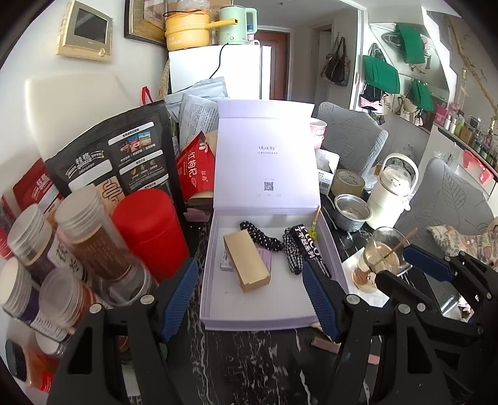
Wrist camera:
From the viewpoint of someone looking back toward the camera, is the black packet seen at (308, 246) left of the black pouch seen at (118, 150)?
yes
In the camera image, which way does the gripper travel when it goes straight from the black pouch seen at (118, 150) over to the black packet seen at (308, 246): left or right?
right
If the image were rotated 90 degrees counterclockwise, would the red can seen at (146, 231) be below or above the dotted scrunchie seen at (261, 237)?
below
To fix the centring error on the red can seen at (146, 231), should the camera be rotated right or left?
left
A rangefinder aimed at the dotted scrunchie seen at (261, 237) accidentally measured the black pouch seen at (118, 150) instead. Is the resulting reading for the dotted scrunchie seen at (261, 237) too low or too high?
too low
